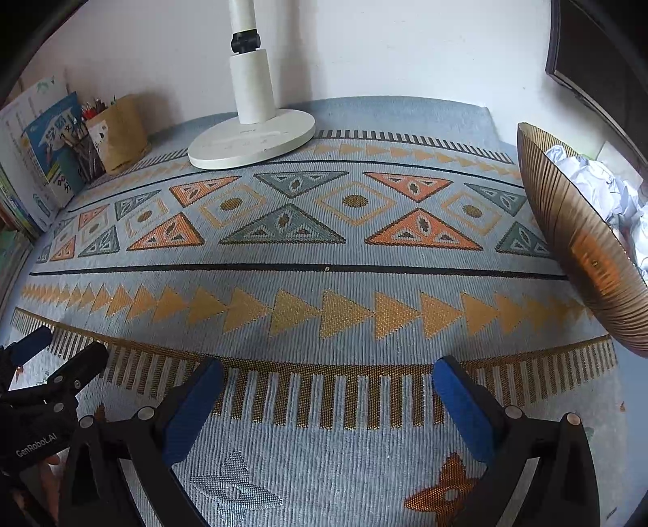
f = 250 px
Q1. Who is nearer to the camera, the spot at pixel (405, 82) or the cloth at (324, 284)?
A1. the cloth at (324, 284)

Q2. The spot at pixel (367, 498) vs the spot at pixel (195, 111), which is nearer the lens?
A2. the spot at pixel (367, 498)

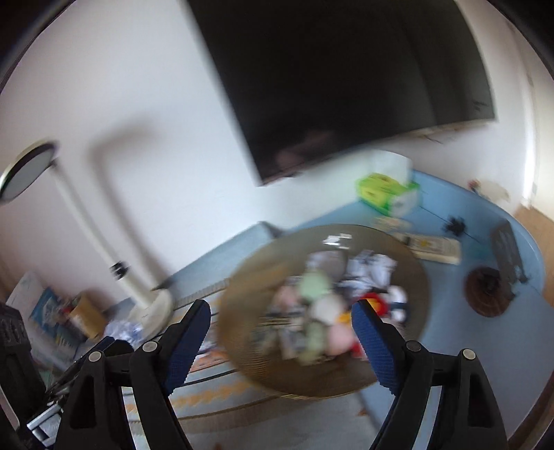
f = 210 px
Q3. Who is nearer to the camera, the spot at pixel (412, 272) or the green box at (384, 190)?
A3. the spot at pixel (412, 272)

